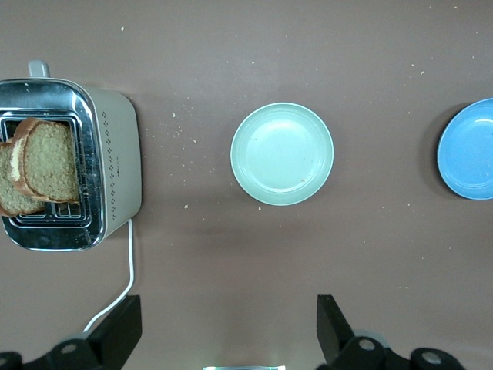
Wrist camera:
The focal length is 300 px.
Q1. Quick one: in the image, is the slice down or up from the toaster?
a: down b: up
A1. a

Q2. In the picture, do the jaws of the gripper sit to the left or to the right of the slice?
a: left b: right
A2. b

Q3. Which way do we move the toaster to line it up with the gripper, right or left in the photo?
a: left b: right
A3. b

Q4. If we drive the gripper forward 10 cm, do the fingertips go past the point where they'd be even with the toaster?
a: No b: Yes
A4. a

